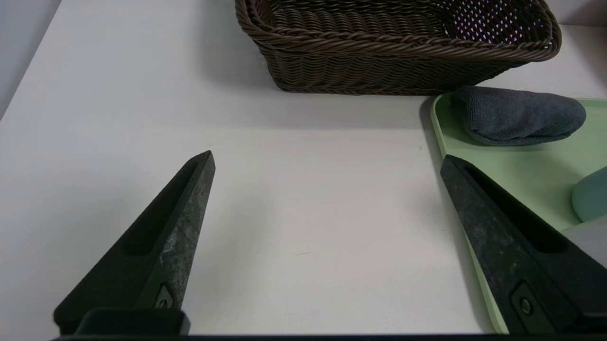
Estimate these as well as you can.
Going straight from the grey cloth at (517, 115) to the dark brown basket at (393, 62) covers 0.14 m.
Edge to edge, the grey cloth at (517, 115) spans 0.06 m.
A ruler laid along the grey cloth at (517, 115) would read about 0.13 m.
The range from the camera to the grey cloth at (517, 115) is 0.30 m.
